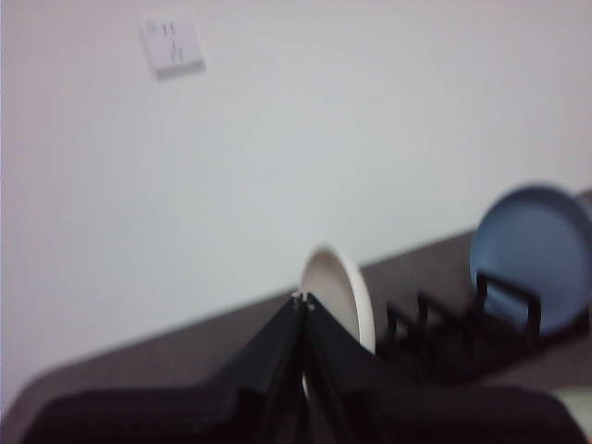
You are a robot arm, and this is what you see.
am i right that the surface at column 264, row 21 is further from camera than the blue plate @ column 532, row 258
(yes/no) yes
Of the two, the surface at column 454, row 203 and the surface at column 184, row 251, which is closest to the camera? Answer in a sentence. I'd say the surface at column 184, row 251.
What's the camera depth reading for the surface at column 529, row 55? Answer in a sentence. Its depth is about 0.912 meters.
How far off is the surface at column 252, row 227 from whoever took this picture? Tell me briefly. Estimated at 0.826 meters.
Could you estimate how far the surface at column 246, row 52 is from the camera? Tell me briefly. 0.750 meters or so.
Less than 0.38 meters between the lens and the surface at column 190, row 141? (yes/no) no
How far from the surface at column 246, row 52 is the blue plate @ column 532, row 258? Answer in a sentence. I get 0.569 meters.
